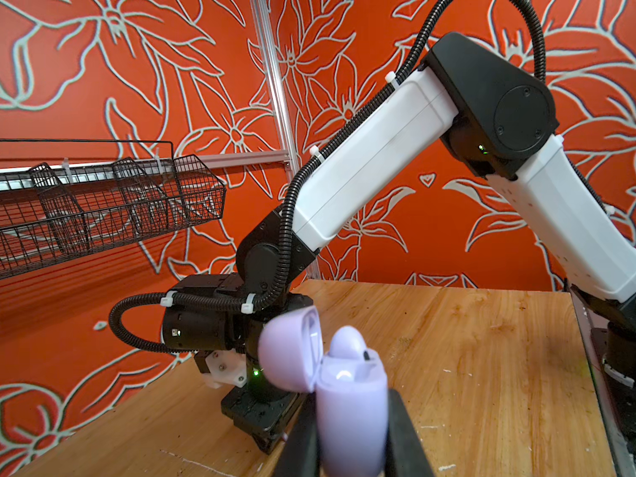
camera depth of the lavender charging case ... 79 mm
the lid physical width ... 20 mm
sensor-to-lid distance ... 84 mm
